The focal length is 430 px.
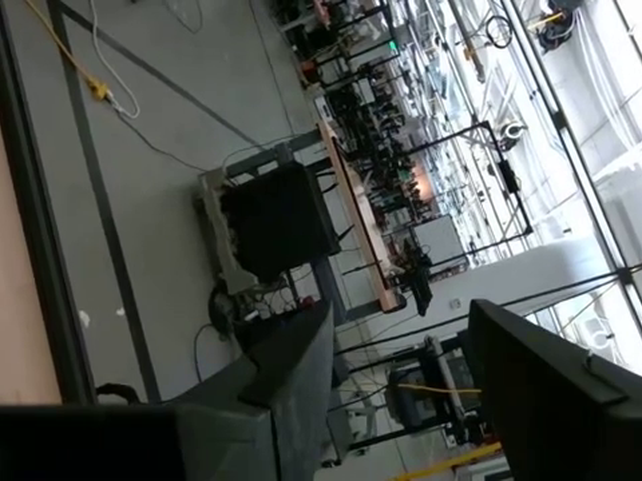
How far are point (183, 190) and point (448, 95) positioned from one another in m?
2.81

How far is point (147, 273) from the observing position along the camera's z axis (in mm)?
1943

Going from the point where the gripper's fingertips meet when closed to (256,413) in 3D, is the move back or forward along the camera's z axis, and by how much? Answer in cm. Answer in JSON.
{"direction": "back", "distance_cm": 5.3}

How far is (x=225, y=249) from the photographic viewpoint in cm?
240.6

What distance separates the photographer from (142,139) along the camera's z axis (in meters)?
2.29

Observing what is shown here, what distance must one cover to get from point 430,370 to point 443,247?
2.895ft

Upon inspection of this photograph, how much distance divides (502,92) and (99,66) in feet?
10.82

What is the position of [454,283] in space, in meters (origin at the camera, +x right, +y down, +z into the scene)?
(1.075, 0.351, 3.399)

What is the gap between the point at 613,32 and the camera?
3.11 meters

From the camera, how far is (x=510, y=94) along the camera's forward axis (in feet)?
12.71

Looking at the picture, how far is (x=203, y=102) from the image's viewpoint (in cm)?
316.2

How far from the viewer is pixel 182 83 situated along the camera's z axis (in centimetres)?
294.6

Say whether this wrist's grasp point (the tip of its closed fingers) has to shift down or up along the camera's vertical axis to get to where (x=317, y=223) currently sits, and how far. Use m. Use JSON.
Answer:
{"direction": "up", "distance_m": 0.109}

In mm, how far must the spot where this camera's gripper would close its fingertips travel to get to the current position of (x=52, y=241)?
447

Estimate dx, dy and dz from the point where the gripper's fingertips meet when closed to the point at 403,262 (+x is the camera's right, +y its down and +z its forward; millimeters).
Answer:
(532, 128, 2739)

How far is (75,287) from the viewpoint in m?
1.56

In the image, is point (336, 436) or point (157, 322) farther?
point (336, 436)

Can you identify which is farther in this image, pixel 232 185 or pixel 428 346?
pixel 428 346

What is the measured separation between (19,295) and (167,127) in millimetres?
2354

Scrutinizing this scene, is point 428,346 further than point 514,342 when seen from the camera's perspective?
Yes

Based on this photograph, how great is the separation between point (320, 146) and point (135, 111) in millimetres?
1121

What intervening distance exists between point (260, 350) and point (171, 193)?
7.921 ft

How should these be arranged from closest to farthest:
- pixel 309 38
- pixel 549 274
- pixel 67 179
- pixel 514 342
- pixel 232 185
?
pixel 514 342 < pixel 67 179 < pixel 232 185 < pixel 549 274 < pixel 309 38

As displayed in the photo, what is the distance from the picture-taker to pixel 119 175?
2013 mm

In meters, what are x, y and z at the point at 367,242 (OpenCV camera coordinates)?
(0.274, 0.013, 2.509)

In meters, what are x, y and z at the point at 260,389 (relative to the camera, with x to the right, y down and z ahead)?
(-0.009, 0.021, 0.063)

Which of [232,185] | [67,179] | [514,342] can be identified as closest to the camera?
[514,342]
